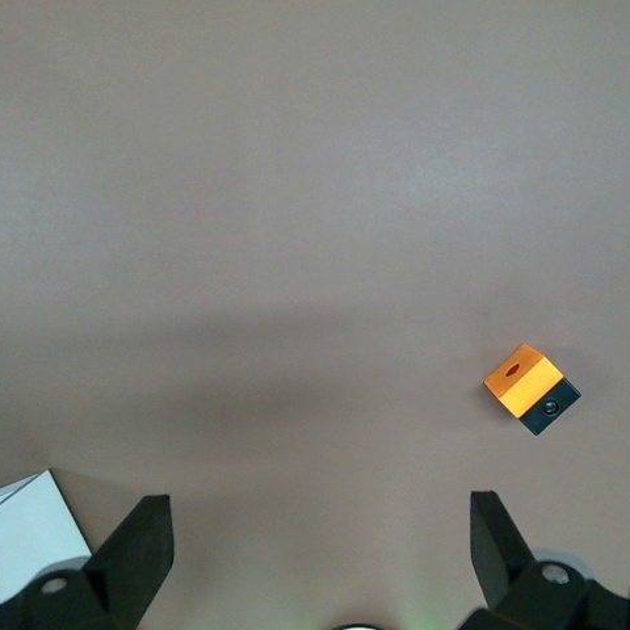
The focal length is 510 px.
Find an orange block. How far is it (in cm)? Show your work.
Pixel: (519, 383)
Opposite edges: (500, 401), (545, 359)
Apparent size = √((545 − 500)² + (401 − 359)²) = 62 px
Actual size ≈ 6.9 cm
Depth = focal length × actual size ÷ apparent size = 510 × 6.9 ÷ 62 = 56.8 cm
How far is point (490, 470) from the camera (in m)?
0.667
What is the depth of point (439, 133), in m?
0.596
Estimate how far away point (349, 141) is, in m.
0.599
